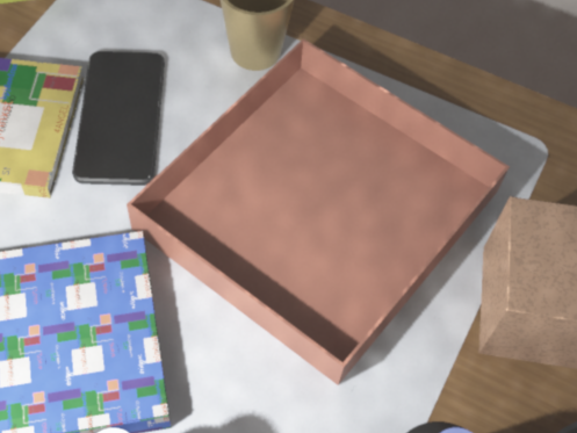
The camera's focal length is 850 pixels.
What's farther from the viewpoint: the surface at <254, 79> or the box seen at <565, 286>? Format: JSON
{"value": "surface at <254, 79>"}

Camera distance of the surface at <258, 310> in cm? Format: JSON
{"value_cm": 64.1}

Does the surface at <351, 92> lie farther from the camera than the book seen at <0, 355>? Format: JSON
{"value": true}

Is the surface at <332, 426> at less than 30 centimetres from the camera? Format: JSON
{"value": false}

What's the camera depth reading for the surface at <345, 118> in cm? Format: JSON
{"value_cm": 76.8}

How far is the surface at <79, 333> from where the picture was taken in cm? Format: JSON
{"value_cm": 62.0}

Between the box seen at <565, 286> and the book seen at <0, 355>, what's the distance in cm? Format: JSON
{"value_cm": 40.6}

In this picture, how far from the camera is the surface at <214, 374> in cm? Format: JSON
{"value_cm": 63.9}

